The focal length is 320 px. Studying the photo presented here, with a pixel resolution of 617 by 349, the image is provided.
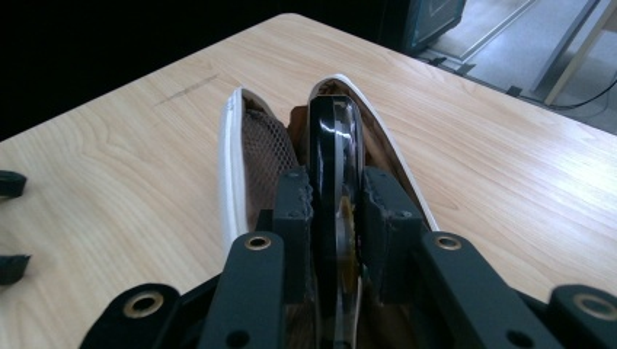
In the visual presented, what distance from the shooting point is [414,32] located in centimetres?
142.2

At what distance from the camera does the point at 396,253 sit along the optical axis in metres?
0.077

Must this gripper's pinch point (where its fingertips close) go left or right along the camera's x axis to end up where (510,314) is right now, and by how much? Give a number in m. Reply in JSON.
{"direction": "right", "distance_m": 0.024}

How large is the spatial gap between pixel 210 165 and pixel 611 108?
169.8 cm

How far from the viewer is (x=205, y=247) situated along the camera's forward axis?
25.0cm

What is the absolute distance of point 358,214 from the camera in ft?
0.312

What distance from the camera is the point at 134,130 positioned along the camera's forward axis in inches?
13.68

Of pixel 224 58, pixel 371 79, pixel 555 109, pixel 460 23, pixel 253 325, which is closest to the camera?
pixel 253 325

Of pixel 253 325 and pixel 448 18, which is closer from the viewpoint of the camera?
pixel 253 325

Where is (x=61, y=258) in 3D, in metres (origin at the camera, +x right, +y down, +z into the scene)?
(-0.196, 0.067, 0.250)

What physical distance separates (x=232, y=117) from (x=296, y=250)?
0.431ft

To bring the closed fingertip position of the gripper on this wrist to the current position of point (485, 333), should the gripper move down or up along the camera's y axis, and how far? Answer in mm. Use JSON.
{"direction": "down", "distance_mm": 18}

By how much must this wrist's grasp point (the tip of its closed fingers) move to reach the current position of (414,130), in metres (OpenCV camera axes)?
(0.102, -0.053, 0.218)

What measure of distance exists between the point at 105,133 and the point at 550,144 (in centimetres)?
46.4

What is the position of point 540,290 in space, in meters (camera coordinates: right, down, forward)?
(0.162, 0.081, 0.219)

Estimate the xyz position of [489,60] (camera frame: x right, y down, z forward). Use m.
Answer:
(0.928, -0.582, 1.604)

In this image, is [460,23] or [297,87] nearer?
[297,87]

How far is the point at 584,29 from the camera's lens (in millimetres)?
1290

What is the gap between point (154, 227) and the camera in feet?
0.866

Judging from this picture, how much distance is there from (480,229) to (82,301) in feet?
1.003

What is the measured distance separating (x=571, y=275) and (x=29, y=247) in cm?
41.7

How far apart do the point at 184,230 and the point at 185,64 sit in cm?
27.2

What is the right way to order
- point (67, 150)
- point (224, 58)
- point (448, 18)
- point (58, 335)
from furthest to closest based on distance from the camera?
1. point (448, 18)
2. point (224, 58)
3. point (67, 150)
4. point (58, 335)

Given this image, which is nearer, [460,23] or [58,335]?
[58,335]

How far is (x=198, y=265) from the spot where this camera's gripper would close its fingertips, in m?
0.170

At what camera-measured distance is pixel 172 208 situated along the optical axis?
276 millimetres

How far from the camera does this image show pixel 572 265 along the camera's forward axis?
22.9 centimetres
